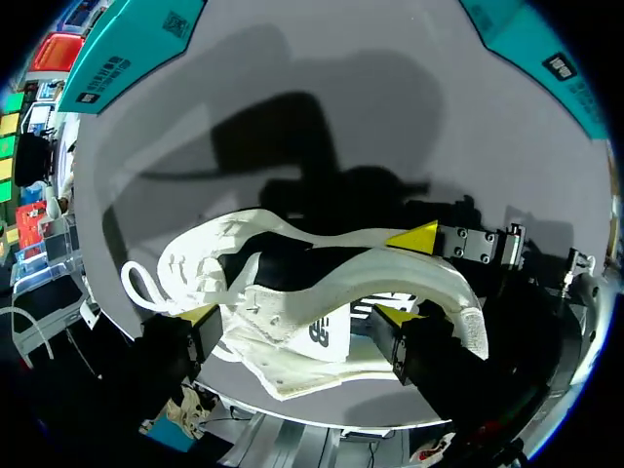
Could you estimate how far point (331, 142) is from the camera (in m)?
0.165

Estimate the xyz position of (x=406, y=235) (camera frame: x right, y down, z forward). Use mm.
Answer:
(65, 1, 122)

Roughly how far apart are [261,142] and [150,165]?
0.592 feet

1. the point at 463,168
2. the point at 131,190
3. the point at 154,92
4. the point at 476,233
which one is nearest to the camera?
the point at 476,233

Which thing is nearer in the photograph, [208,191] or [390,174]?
[390,174]

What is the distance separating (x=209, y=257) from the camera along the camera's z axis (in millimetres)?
146

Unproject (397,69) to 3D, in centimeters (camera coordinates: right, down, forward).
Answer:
(8.6, -15.2, 13.2)

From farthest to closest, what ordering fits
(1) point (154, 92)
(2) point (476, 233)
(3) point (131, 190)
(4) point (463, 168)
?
(3) point (131, 190) > (1) point (154, 92) > (4) point (463, 168) > (2) point (476, 233)

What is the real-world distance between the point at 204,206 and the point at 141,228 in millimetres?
150

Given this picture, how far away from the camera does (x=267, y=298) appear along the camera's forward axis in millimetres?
108

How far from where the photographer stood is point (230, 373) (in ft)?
0.900

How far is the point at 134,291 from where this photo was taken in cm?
29.4

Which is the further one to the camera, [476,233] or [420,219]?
[420,219]

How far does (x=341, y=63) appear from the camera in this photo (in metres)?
0.143

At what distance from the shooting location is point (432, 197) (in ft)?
0.505

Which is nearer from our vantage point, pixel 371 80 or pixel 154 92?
pixel 371 80

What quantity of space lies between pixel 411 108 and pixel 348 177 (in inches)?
3.54

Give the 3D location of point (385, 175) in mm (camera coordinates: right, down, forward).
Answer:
(68, -48, 161)

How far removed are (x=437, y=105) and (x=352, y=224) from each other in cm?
14.2

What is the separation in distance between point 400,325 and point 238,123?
0.211 m

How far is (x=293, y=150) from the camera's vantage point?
174mm

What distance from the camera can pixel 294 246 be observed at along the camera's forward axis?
0.148m

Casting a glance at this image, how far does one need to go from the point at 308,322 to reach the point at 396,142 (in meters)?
0.153
